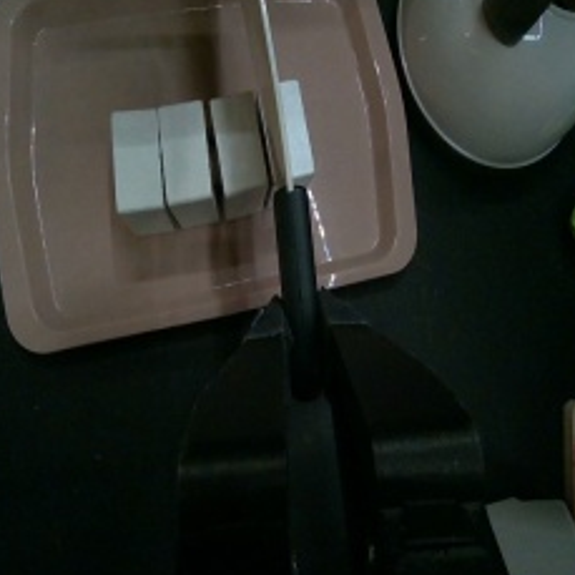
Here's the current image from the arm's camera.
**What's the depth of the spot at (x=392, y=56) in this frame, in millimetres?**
236 millimetres.

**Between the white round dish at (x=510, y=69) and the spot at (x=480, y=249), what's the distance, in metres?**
0.074 metres.

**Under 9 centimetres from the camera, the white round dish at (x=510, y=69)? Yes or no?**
No.

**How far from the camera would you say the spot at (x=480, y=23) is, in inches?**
7.6 inches.

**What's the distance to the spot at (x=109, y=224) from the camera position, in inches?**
7.7 inches.

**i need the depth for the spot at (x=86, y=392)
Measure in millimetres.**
187 millimetres.

